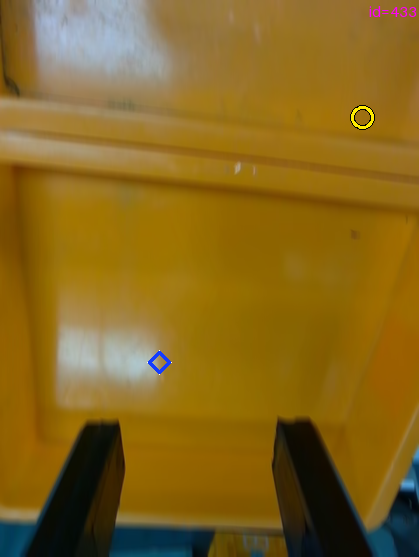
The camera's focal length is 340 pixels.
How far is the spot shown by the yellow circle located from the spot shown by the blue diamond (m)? 0.250m
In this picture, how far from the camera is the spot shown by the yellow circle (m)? 0.235m
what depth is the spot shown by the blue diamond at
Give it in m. 0.307m
